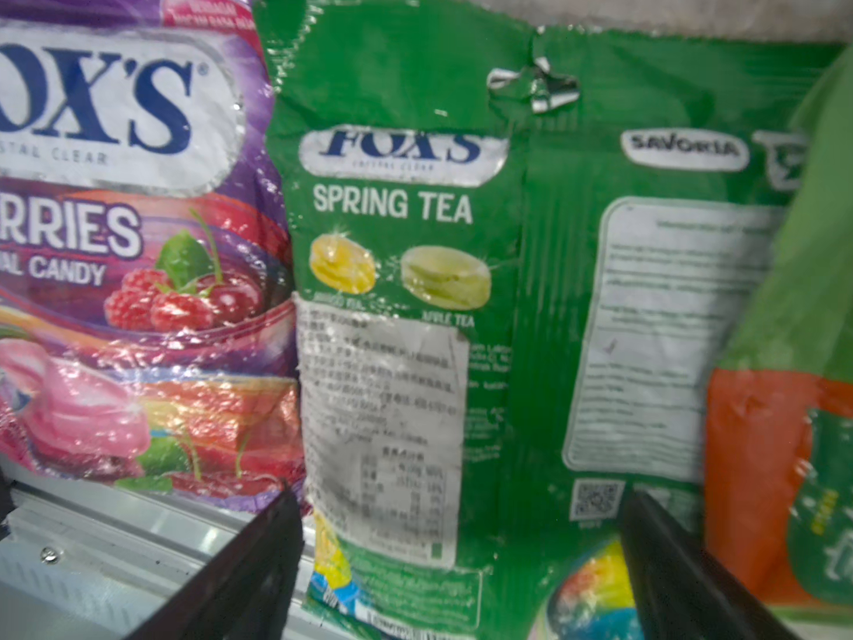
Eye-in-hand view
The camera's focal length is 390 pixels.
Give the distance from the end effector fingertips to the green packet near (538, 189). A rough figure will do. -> 7 cm
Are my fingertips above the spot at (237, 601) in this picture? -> yes
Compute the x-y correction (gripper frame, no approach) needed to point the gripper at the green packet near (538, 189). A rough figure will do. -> right 1 cm; up 7 cm
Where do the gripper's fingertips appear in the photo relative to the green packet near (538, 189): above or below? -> below
